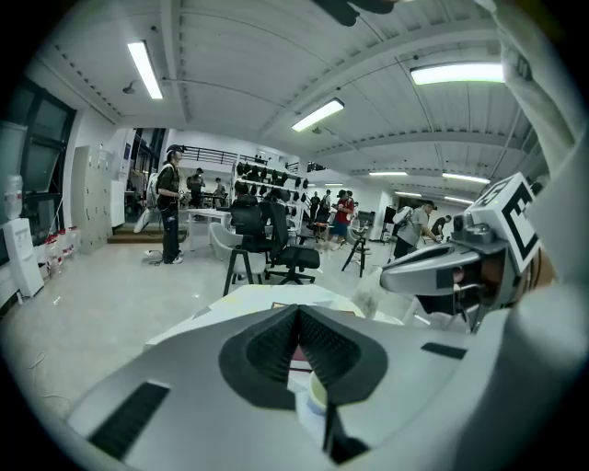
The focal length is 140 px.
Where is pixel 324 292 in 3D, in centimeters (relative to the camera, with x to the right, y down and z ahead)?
(11.3, 21.2, 50.7)

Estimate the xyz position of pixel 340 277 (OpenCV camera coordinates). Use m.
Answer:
(0.768, 0.672, 2.204)

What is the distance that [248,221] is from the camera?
202.2 cm

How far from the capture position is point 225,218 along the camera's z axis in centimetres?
204.4

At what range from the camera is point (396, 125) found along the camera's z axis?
1.82m

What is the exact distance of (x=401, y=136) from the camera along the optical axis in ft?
6.65

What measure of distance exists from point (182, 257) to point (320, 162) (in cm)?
446.2

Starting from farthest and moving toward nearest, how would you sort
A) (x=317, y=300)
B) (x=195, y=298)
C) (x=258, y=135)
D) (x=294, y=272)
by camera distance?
(x=258, y=135)
(x=294, y=272)
(x=195, y=298)
(x=317, y=300)

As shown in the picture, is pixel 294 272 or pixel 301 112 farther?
pixel 301 112

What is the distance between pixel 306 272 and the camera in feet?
7.28

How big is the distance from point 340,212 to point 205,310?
3.32m

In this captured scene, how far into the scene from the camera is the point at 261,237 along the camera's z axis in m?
2.11

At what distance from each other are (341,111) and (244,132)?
2.45 m

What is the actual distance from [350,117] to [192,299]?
3.69m

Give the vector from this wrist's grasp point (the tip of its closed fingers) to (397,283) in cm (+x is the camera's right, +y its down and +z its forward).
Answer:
(10.5, -0.2, 1.9)

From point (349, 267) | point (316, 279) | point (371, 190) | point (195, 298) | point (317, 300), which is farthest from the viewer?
point (371, 190)

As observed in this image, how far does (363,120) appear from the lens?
2027 mm

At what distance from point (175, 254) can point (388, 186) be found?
6383mm

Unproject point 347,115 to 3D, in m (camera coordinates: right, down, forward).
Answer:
(0.970, -2.259, 1.986)

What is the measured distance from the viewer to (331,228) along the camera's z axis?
346.6cm

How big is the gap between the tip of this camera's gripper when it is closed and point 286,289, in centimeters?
41.0

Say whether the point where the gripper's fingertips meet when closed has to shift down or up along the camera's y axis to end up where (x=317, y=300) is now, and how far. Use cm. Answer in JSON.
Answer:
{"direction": "down", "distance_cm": 16.6}

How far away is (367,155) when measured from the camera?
3.35 metres

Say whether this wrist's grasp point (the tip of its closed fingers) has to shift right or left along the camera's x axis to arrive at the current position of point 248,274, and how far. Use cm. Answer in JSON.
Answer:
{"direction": "left", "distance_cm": 38.3}

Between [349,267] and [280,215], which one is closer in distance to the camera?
[280,215]

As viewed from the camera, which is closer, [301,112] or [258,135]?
[301,112]

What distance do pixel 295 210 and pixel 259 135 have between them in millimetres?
2260
